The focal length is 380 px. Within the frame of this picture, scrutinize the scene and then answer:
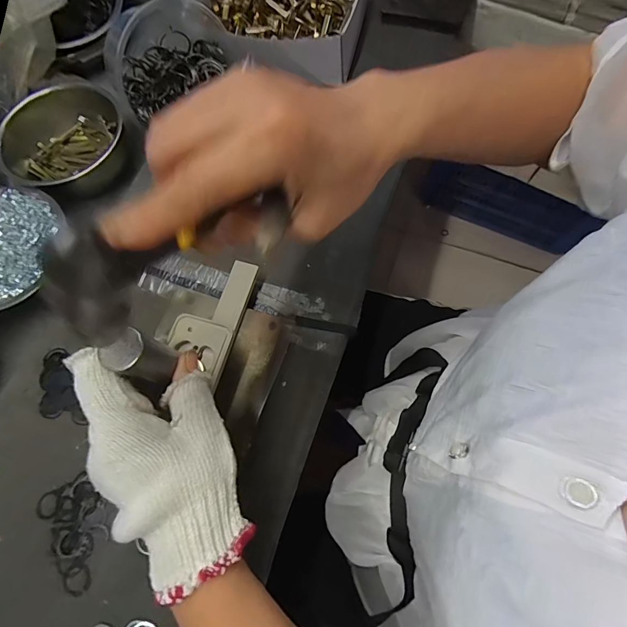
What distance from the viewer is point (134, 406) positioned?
0.735ft

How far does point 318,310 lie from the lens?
0.376 m

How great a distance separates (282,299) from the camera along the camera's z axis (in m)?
0.380

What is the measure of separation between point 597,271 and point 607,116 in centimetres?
10.1

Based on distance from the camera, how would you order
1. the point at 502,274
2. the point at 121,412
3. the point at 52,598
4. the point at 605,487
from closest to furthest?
the point at 605,487 → the point at 121,412 → the point at 52,598 → the point at 502,274

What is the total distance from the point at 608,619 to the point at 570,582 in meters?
0.015

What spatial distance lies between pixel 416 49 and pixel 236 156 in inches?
20.34

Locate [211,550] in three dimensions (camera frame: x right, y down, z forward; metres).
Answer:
(-0.057, 0.132, 0.219)

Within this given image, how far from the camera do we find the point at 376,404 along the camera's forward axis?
15.42 inches

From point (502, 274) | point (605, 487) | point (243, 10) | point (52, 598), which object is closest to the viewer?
point (605, 487)

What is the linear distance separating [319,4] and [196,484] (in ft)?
1.749

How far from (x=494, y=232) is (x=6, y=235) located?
118.2cm

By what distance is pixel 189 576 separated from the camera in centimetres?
21.2

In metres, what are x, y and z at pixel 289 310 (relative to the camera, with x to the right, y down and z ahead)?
(-0.023, -0.003, 0.379)

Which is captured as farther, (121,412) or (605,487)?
(121,412)

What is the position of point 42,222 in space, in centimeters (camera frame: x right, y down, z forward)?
(-26.1, -8.8, 37.1)

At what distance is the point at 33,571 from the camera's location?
318 mm

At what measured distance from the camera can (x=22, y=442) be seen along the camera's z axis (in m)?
0.353

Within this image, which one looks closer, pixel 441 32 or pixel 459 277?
pixel 441 32

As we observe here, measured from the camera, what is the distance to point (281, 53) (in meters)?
0.425

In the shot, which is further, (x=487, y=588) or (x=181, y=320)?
(x=181, y=320)

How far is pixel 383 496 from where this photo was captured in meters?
0.363

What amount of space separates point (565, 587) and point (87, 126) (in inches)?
22.34
